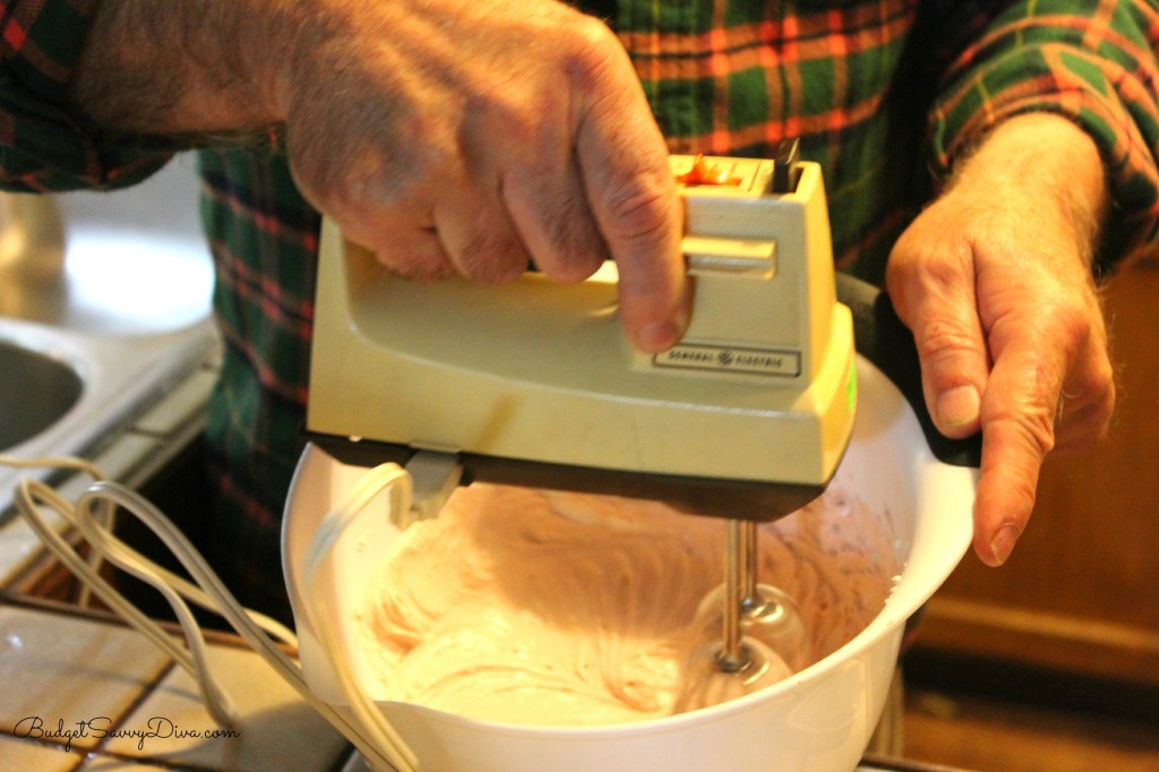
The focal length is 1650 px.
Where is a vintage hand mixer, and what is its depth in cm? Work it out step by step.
Pixel: (610, 393)
Endpoints: (312, 370), (856, 388)
Span in the image = √((856 - 312)² + (388 - 370)²) = 544 px
Real span ≈ 18.5 cm
Distance = focal length · real span / span in the image = 1650 · 18.5 / 544 = 56.1 cm
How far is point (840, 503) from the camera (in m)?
0.641
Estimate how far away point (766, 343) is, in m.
0.544
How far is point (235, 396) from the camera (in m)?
0.771
